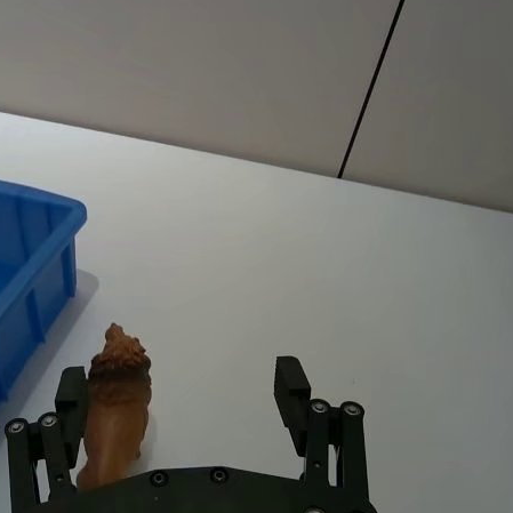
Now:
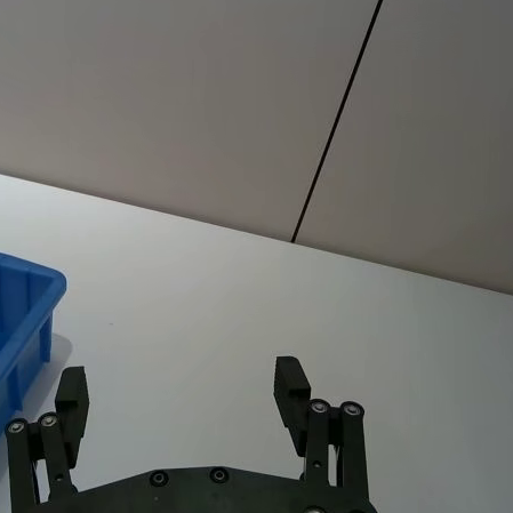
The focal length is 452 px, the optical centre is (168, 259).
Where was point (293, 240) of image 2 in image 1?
[339, 175]
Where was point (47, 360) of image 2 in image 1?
[72, 295]
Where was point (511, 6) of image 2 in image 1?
out of view
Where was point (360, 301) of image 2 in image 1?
[411, 237]
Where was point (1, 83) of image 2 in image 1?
[25, 19]
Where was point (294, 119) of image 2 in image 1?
[338, 36]
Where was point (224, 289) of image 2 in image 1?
[259, 226]
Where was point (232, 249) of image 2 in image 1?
[269, 186]
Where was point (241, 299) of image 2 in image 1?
[278, 236]
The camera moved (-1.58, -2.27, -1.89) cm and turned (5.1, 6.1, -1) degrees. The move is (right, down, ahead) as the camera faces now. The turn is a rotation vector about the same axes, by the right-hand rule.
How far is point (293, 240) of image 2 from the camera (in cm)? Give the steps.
Same point in image 1: (339, 175)
Lens distortion: small
With the camera's turn undone = (339, 175) rotated by (-5.1, -6.1, 1) degrees = (285, 221)
Parallax in y = 221 - 240 = -19 px
Pixels from centre = 221 - 259 = -38 px
Depth = (focal length * move down - pixels from centre * move ahead) / parallax = (452 * (-2.27) - (-38) * (-1.89)) / (-19) = (-1026.04 - 71.82) / (-19) = -1097.86 / (-19) = 57.8 cm
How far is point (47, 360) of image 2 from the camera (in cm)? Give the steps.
Same point in image 1: (72, 295)
Lens distortion: small
With the camera's turn undone = (72, 295) rotated by (-5.1, -6.1, 1) degrees = (18, 335)
Parallax in x = 18 - 47 = -29 px
Pixels from centre = 18 - 168 = -150 px
Depth = (focal length * move right - pixels from centre * move ahead) / parallax = (452 * (-1.58) - (-150) * (-1.89)) / (-29) = (-714.16 - 283.5) / (-29) = -997.66 / (-29) = 34.4 cm
